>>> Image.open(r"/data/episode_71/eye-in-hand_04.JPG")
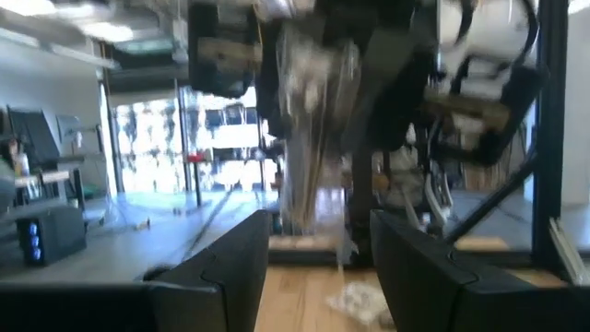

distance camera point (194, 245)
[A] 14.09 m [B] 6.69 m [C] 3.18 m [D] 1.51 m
[C]
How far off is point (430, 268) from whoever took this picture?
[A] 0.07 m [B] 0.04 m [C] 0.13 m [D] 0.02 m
[A]
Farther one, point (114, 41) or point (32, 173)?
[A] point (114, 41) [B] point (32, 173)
[A]
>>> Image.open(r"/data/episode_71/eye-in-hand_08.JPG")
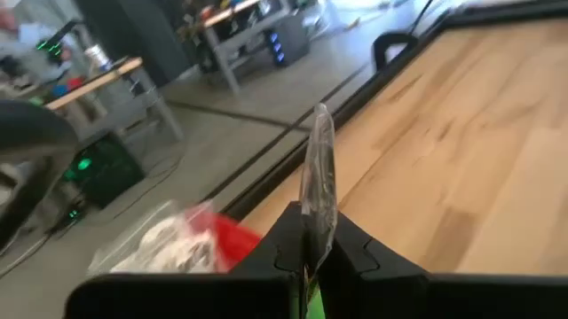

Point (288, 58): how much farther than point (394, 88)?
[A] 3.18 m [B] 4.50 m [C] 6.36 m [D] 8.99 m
[A]
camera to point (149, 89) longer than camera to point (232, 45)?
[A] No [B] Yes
[A]
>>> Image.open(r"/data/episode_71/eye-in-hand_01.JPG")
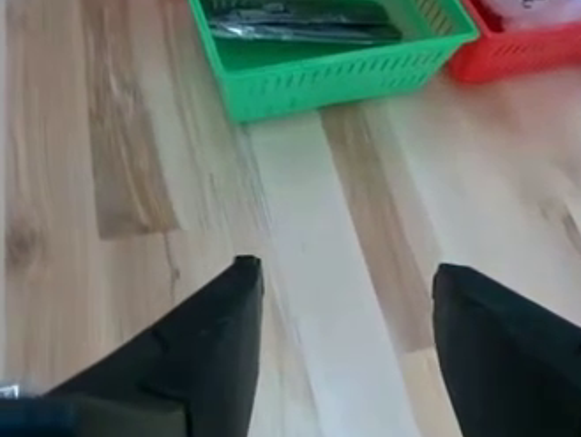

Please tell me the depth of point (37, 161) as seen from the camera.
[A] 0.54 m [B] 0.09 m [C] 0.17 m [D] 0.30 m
[D]
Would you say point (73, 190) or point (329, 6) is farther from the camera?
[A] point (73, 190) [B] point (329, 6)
[B]
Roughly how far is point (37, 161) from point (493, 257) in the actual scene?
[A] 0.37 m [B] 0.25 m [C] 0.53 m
[B]
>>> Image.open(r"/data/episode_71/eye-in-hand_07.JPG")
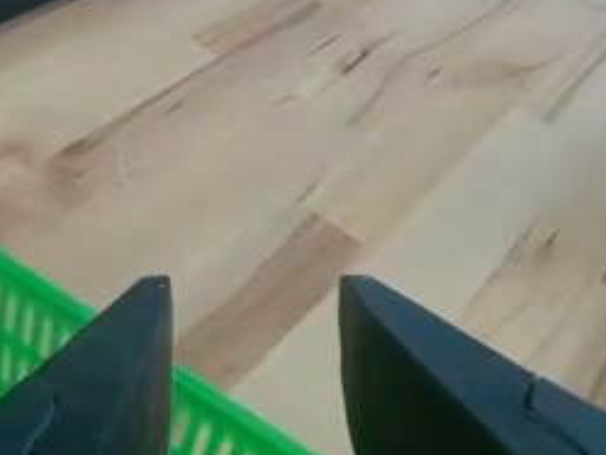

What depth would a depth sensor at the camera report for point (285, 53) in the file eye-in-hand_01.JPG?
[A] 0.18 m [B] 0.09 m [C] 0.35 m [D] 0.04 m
[C]
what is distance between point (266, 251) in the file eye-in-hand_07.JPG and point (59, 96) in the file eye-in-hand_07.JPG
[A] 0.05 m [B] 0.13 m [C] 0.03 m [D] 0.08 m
[B]
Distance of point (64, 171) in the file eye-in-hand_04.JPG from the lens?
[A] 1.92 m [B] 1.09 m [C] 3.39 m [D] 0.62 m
[C]
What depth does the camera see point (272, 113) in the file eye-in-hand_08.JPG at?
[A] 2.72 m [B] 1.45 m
[A]
